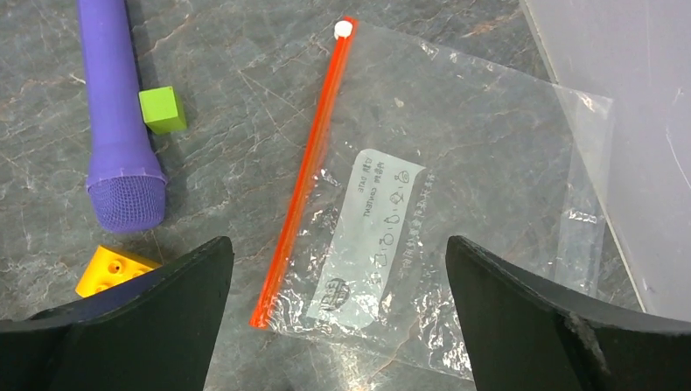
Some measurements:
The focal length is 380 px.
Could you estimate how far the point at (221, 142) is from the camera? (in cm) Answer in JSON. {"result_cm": 29.8}
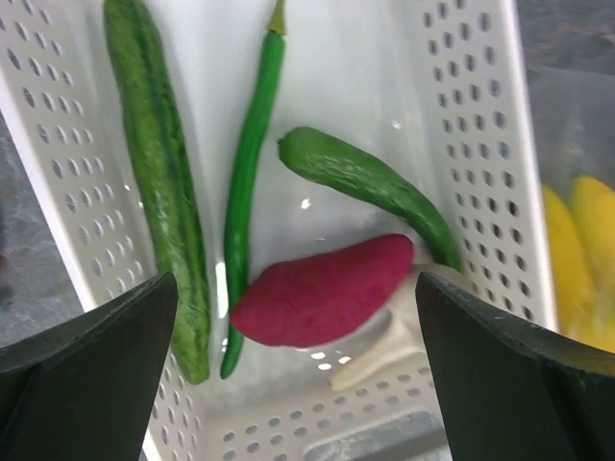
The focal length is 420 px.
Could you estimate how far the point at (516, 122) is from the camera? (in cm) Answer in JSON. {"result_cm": 18.8}
